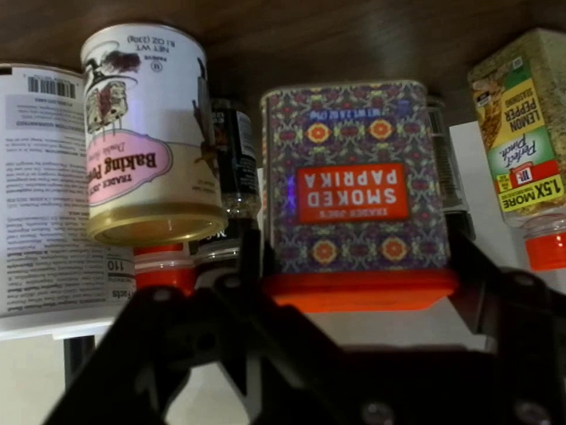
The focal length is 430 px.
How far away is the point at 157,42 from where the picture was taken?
0.700 feet

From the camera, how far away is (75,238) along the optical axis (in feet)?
0.713

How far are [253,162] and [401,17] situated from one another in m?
0.129

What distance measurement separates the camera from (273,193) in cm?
14.9

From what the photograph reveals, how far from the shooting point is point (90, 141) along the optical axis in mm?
210

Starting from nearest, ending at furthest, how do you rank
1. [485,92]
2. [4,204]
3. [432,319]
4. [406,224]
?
1. [406,224]
2. [4,204]
3. [485,92]
4. [432,319]

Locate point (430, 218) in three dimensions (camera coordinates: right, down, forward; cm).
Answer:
(4.8, 0.2, 14.2)

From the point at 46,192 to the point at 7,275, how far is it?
0.142 ft

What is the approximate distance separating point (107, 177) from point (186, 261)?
0.096m

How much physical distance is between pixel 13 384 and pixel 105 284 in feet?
1.651

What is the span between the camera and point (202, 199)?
20.7 cm

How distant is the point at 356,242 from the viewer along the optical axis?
0.460 ft

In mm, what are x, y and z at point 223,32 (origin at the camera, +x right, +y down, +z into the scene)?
(-32, -97, 232)

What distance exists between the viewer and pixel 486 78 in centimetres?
29.6

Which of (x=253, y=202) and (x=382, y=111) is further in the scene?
(x=253, y=202)

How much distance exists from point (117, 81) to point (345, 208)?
0.133m

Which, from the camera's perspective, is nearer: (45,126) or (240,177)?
(45,126)

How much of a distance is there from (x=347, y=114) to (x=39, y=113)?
6.50 inches

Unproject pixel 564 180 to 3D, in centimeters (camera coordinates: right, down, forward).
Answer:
(16.0, -1.8, 24.9)

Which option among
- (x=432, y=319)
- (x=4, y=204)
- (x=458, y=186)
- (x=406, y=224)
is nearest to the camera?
(x=406, y=224)

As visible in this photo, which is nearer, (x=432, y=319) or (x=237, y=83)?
(x=237, y=83)

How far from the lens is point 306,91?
0.162 metres

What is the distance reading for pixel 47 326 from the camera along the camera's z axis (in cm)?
20.1
